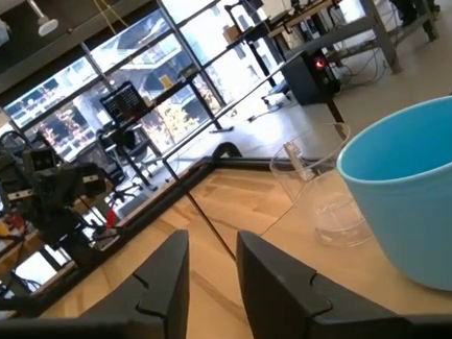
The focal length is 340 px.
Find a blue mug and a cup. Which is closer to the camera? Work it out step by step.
Blue mug: at (438, 176), depth ≈ 15.4 cm
Cup: at (334, 203), depth ≈ 34.3 cm
Depths: 15.4 < 34.3
Closer to the camera: blue mug
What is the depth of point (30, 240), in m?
1.666
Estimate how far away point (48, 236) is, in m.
0.702
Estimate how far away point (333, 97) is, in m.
3.562
